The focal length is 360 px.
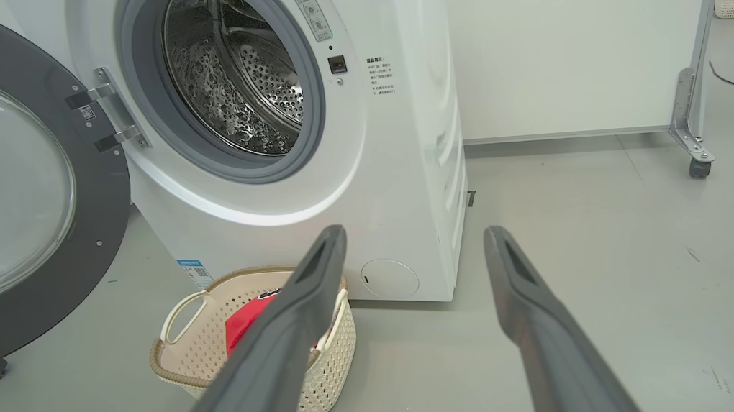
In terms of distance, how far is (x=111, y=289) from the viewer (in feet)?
3.545

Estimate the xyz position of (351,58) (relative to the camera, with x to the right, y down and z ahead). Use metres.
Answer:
(-0.021, -0.192, 0.474)

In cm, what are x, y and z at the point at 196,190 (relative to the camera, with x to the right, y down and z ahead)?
(-32.3, -3.0, 69.7)

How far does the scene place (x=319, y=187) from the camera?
2.007 ft

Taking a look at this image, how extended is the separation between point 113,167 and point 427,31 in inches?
22.07

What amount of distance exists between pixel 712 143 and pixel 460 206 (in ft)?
2.705

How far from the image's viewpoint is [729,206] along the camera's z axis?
0.722 metres

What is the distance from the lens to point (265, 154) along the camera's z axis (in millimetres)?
704

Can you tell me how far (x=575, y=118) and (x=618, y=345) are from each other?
2.354 ft

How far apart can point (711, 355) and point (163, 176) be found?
984 millimetres

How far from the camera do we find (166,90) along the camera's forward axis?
65.0 centimetres

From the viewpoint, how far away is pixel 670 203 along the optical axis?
782 millimetres

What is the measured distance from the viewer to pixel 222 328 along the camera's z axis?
0.705m

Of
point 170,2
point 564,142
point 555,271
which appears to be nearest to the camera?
point 170,2

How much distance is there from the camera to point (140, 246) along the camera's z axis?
1262 millimetres

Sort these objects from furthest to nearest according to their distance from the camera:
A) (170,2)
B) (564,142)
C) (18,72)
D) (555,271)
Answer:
1. (564,142)
2. (555,271)
3. (170,2)
4. (18,72)

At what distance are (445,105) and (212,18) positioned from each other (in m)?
0.449

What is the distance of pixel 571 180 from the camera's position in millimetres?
969

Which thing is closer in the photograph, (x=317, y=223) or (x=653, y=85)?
(x=317, y=223)

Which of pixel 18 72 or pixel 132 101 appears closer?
pixel 18 72

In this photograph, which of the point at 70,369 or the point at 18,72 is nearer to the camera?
the point at 18,72

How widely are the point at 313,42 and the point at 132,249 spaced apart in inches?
44.54

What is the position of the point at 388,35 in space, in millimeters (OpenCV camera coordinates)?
(26, -205, 435)
